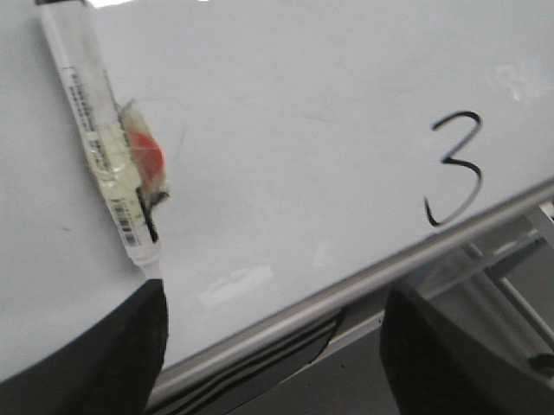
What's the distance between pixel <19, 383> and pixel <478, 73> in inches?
~10.7 in
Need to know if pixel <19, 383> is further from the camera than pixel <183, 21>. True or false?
false
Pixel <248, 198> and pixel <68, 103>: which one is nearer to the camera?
pixel <68, 103>
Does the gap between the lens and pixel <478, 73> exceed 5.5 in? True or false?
true
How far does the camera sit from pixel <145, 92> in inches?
~7.2 in
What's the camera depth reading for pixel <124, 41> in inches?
~6.8 in
